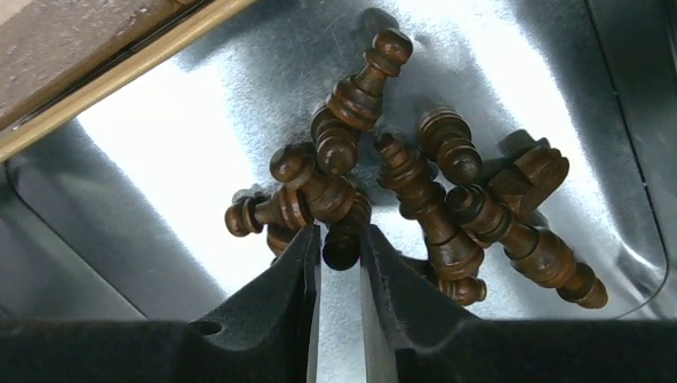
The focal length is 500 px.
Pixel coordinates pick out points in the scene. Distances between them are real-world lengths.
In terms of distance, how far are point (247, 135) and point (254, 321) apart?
0.090 metres

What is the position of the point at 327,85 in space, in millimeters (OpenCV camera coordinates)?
(-3, -32, 150)

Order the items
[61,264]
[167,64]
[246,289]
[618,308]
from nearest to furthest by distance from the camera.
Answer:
[246,289] → [167,64] → [61,264] → [618,308]

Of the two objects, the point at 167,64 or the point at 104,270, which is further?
the point at 104,270

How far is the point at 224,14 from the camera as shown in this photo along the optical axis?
0.089 meters

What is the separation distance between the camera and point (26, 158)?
0.513ft

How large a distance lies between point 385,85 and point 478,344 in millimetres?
125

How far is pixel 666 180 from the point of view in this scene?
0.173 metres

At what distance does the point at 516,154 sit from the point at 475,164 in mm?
32

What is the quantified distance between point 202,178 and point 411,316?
0.104 m

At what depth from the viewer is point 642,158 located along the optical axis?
166mm

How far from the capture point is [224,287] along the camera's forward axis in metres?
0.187

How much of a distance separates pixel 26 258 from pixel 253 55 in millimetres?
92

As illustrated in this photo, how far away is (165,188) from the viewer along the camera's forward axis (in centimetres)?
16.5

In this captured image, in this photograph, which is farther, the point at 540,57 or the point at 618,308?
the point at 618,308

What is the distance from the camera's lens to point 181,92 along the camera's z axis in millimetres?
149

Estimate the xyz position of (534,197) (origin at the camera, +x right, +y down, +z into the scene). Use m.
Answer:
(0.062, 0.002, 0.155)

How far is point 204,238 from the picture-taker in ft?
0.578

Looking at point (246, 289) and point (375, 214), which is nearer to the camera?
point (246, 289)

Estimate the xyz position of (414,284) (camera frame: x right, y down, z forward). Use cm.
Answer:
(1.5, 1.8, 9.6)

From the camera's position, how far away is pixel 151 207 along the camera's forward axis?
6.64 inches

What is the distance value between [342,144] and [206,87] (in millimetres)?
46

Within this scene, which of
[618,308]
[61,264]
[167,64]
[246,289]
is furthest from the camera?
[618,308]
